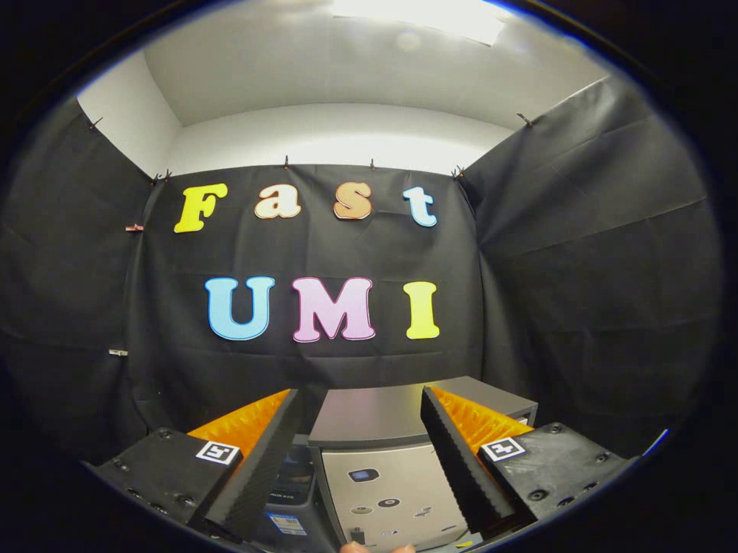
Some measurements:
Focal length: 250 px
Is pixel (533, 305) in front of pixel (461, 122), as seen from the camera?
yes
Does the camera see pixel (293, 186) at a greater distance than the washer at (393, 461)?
yes
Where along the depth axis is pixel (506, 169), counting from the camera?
The depth is 0.975 m.
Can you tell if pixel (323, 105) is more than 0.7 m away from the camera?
yes
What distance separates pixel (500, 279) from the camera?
Depth: 1.102 m.
